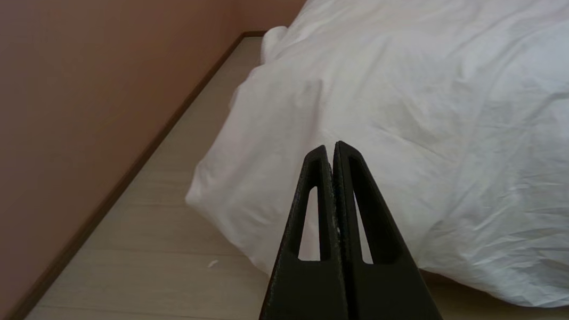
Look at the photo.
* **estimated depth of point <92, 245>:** 107.3cm
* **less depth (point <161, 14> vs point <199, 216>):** Point <199, 216>
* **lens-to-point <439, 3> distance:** 73.5cm
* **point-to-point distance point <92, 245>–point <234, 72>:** 139.2cm
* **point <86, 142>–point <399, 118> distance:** 99.9cm
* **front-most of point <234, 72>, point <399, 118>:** Point <399, 118>
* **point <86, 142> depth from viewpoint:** 111.9cm
